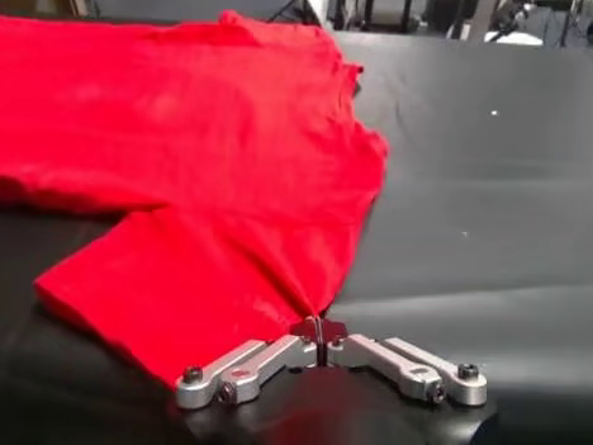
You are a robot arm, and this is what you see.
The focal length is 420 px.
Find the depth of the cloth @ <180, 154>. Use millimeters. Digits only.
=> 344
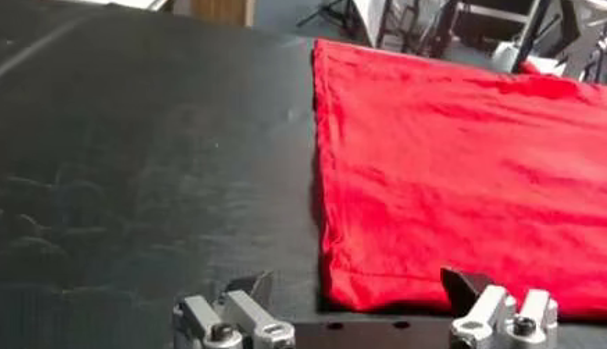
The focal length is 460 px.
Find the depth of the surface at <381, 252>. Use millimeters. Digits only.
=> 273
